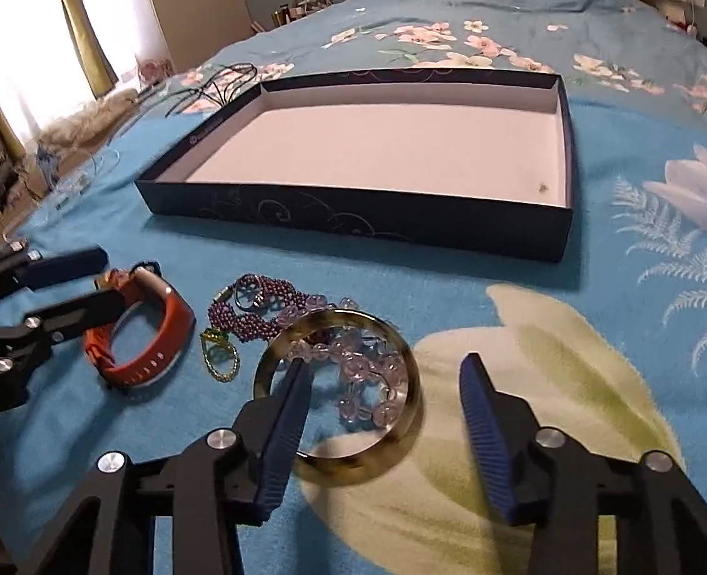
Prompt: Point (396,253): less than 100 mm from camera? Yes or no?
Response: no

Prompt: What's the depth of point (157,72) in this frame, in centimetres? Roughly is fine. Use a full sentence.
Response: The camera sees point (157,72) at a depth of 203 cm.

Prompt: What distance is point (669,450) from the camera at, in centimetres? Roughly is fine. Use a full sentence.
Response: The distance from the camera to point (669,450) is 9 cm.

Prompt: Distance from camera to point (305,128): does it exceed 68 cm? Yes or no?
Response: no

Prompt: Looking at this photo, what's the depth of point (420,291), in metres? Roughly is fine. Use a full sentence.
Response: The z-distance from the camera to point (420,291) is 0.17 m.

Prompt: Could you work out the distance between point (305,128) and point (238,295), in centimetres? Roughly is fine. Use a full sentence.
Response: A straight line from point (305,128) to point (238,295) would be 19 cm long.

